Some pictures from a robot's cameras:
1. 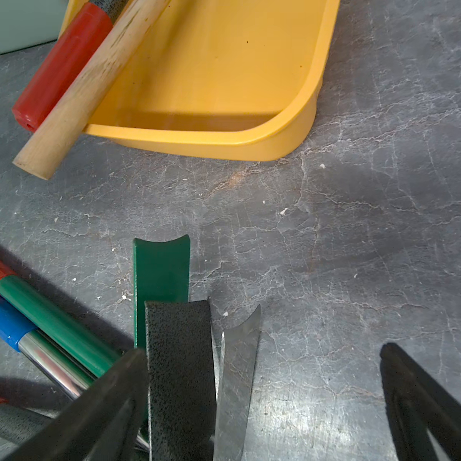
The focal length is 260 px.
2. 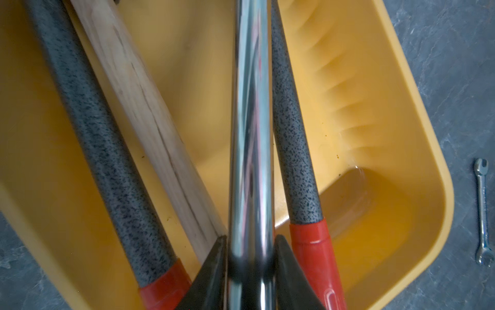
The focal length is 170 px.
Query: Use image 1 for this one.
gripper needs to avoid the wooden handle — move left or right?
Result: Right.
